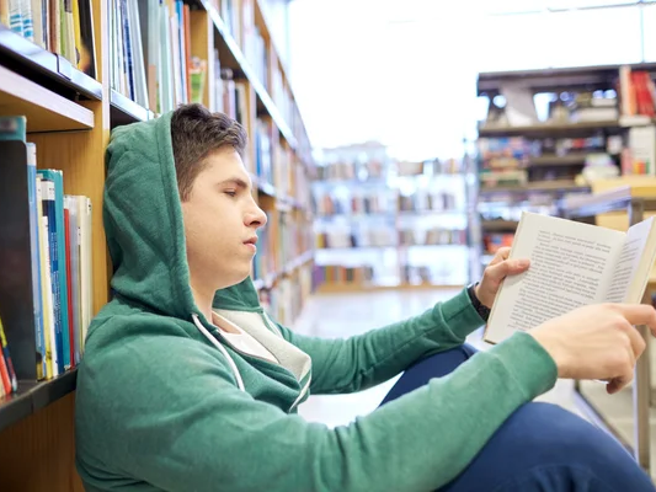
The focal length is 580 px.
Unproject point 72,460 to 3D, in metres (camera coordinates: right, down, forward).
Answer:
(-0.41, 0.34, 0.91)

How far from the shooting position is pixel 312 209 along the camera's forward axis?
268 inches

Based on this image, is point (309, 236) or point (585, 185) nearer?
point (585, 185)

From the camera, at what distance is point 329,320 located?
14.4 feet

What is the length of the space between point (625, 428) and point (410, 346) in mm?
1256

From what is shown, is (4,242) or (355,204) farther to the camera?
(355,204)

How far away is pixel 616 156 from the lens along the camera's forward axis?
5061mm

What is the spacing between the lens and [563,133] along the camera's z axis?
17.3 ft

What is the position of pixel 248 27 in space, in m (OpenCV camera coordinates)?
(-0.35, -0.96, 2.54)

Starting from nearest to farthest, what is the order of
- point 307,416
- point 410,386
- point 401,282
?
point 410,386 → point 307,416 → point 401,282

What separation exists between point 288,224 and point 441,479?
3.30 m

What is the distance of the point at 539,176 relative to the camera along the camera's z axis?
5271mm

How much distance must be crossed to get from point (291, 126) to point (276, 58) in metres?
0.89

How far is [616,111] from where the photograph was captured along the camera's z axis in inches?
195

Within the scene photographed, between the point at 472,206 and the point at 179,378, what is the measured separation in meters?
5.91

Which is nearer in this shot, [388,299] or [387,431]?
[387,431]

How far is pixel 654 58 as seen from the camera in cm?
657

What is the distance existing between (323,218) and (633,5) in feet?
13.9

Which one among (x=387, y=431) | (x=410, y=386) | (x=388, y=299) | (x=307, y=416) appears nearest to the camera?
(x=387, y=431)

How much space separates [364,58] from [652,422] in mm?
6009

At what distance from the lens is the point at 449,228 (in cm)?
708

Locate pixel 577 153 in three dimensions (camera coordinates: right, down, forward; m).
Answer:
(2.14, -0.80, 5.06)

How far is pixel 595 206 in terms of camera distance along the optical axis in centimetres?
203
